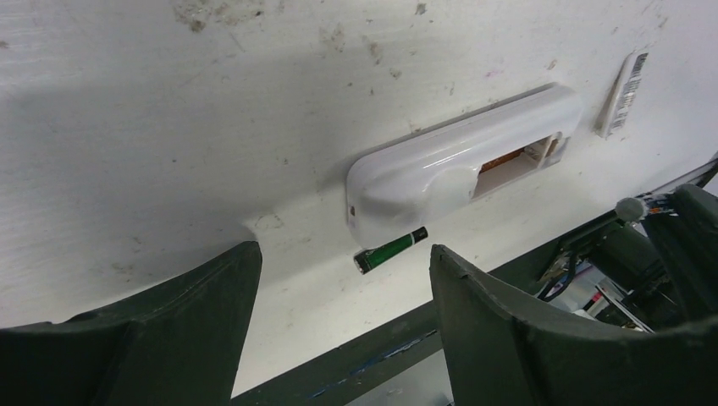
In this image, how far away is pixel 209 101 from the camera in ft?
0.34

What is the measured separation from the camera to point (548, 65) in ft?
0.58

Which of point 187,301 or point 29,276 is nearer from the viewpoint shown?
point 187,301

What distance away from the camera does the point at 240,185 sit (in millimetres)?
130

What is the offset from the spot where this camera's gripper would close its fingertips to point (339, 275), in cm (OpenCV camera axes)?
(-0.4, 2.0, 5.3)

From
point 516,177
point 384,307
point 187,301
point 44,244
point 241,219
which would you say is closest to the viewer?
point 187,301

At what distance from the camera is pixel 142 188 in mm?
112

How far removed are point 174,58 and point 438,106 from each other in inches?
4.04

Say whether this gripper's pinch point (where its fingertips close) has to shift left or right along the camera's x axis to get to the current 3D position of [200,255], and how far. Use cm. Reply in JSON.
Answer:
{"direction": "left", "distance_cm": 5.6}

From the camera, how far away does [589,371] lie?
0.162ft

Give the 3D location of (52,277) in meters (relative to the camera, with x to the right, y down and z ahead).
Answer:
(-0.097, 0.022, 0.115)

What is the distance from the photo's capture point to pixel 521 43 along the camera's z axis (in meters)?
0.16

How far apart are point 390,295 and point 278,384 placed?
0.10 meters

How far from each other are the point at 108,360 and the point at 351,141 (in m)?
0.10

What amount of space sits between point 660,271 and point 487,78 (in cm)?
35.9

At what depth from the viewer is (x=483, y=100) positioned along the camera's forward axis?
0.554 ft

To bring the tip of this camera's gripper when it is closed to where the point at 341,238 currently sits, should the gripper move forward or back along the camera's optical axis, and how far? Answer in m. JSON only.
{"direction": "forward", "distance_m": 0.032}

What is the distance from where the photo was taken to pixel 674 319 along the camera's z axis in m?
0.35

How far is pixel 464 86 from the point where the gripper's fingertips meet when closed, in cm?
8.6

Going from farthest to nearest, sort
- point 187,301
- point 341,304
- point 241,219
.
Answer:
1. point 341,304
2. point 241,219
3. point 187,301

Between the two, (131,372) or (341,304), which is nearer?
(131,372)

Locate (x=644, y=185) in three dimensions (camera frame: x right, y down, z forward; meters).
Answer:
(0.332, -0.025, 0.418)

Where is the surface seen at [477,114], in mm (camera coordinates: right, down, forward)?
(55, -43, 167)

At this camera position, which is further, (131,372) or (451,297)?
(451,297)

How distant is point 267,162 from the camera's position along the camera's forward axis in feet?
0.42

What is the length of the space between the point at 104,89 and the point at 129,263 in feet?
0.21

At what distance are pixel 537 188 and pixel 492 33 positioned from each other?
154 millimetres
